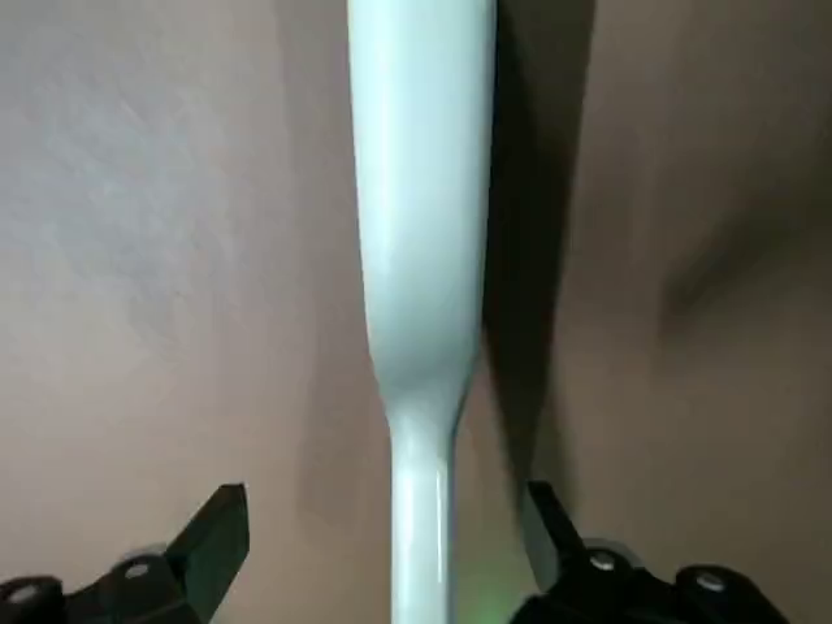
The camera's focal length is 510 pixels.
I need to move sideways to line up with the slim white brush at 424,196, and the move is 1.0 centimeters right.
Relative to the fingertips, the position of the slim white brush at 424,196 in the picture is higher.
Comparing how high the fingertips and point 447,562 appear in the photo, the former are higher.
